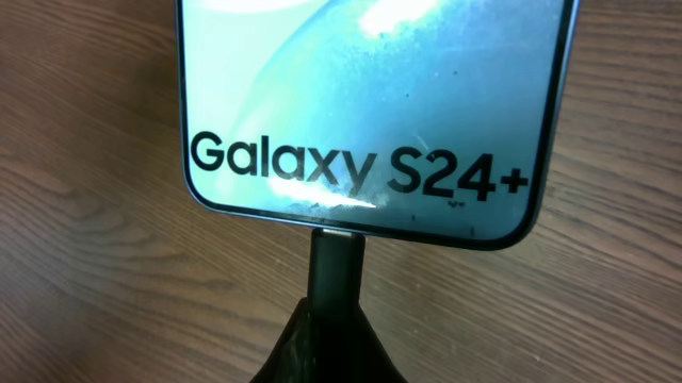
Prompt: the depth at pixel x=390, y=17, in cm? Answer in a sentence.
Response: Measured from the camera, pixel x=390, y=17 is 6.3 cm away.

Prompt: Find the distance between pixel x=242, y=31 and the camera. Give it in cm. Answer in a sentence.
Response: Along the camera's viewing axis, pixel x=242, y=31 is 7.0 cm out.

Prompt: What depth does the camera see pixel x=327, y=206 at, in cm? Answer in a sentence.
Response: The z-distance from the camera to pixel x=327, y=206 is 7.3 cm.

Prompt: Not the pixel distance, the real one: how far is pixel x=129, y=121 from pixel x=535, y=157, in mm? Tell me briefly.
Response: Straight-line distance, pixel x=129, y=121 to pixel x=535, y=157: 321 mm.

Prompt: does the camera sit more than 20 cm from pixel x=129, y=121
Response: Yes.

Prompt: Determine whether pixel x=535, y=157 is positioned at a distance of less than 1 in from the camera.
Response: No.

